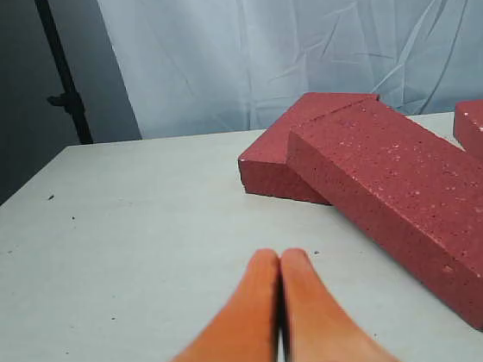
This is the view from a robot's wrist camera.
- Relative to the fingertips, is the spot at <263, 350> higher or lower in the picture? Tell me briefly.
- The spot at <263, 350> is lower in the picture.
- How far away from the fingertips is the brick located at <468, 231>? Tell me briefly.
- About 10.4 inches straight-line.
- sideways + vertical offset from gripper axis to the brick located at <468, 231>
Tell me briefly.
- You'd move 5.9 inches to the right and 3.6 inches down.
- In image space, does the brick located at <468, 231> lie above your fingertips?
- Yes.
